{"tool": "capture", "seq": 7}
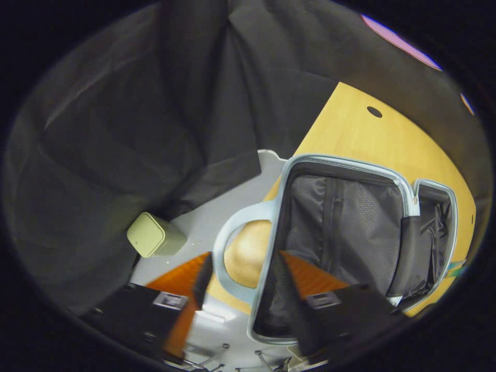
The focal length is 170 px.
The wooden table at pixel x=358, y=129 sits 306 millimeters from the camera.
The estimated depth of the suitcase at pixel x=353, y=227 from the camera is 182 millimeters.
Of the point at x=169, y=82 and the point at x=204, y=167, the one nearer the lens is the point at x=169, y=82.
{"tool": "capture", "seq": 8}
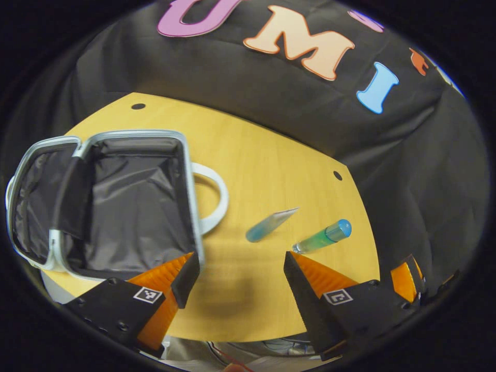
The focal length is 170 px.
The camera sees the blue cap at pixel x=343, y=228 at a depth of 211 millimeters.
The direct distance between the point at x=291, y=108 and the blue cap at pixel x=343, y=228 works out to 502 millimeters.
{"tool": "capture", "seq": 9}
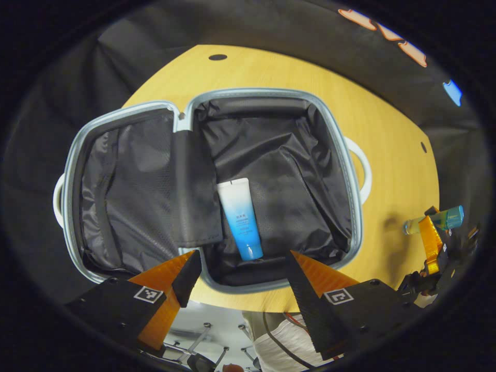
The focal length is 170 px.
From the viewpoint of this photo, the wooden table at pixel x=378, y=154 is 298 millimeters away.
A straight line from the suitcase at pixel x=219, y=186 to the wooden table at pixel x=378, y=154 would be 370 millimeters long.
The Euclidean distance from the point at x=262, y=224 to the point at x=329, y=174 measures 136 millimeters.
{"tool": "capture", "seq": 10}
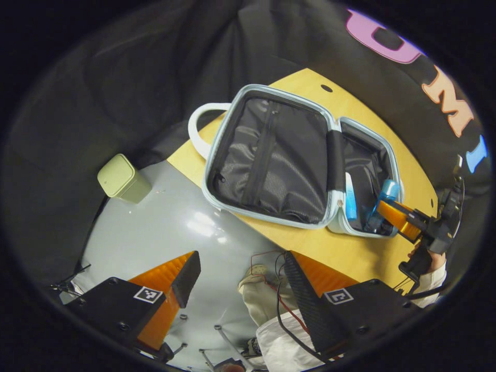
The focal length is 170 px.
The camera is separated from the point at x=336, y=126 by 316 millimeters.
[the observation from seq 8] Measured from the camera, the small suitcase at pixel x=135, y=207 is 240 millimeters away.
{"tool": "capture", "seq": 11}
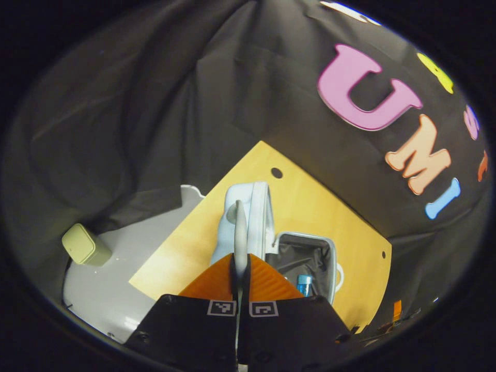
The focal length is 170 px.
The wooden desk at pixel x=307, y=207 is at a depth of 586 millimeters.
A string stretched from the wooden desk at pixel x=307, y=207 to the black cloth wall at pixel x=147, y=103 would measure 714 millimeters.
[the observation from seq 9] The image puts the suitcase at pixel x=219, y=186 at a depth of 232 millimeters.
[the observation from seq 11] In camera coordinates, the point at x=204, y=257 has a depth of 346 millimeters.
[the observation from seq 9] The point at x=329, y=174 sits 239 millimeters from the camera.
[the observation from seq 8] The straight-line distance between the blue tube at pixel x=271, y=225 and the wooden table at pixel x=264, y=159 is 281 millimeters.
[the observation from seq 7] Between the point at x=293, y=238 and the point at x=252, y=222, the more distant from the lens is the point at x=252, y=222.
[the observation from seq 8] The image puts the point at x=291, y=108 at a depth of 524 millimeters.
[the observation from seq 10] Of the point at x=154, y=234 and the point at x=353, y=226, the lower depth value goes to the point at x=353, y=226.
